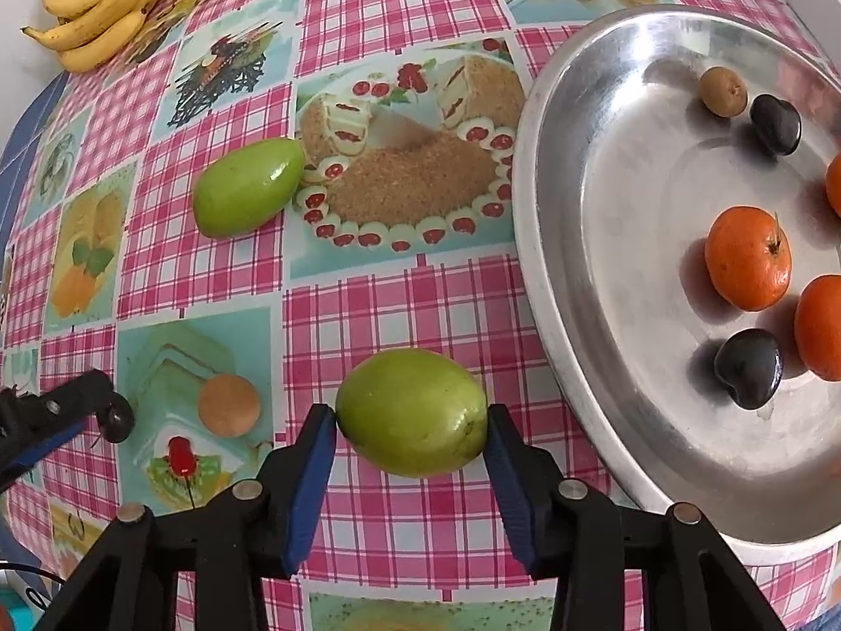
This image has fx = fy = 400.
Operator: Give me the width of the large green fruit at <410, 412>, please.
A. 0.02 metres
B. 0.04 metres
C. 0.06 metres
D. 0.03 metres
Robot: B
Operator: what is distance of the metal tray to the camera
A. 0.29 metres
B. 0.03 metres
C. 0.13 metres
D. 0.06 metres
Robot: C
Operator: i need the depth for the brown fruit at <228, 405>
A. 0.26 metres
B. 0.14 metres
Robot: B
